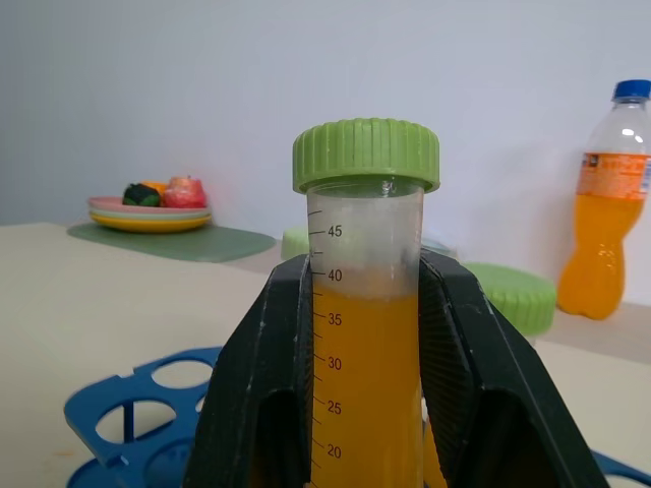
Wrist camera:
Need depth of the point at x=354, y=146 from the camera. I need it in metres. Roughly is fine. 0.08 m
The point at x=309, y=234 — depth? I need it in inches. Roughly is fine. 4 in
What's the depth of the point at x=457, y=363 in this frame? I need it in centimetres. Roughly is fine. 6 cm
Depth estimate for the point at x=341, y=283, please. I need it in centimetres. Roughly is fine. 9 cm
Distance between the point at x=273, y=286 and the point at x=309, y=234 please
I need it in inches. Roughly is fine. 1 in
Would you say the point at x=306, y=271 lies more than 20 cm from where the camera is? Nope
